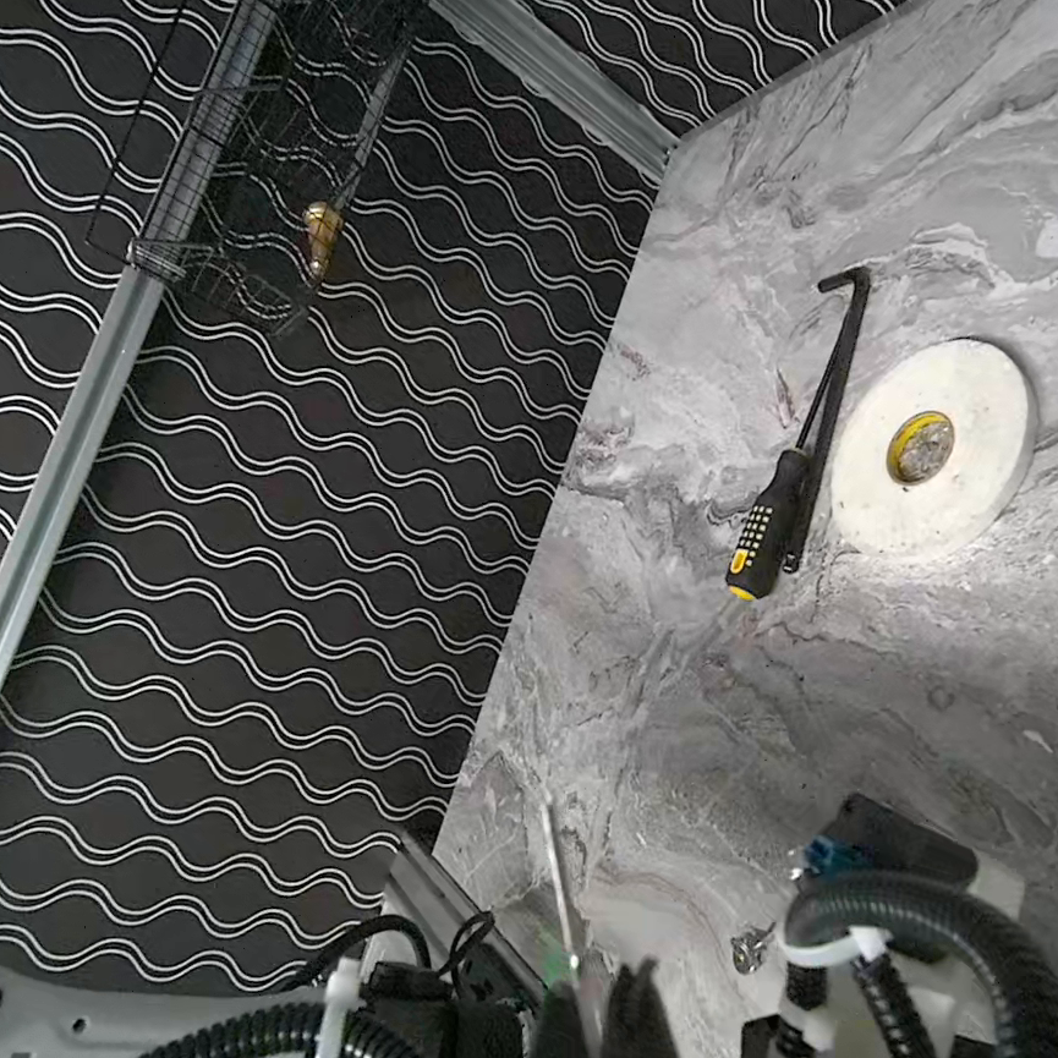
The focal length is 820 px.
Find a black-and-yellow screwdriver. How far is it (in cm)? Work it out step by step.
Position in the image: (774, 531)
Edges: (753, 599), (858, 267)
Apparent size = sqrt((858 - 753)^2 + (599 - 267)^2) = 348 px
True size: about 22.4 cm
Depth = focal length * true size / apparent size = 820 * 22.4 / 348 = 52.8 cm
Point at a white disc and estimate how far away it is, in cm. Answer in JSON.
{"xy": [921, 500], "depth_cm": 43.2}
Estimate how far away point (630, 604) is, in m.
0.64
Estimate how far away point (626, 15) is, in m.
0.77
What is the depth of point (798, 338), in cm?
58.0
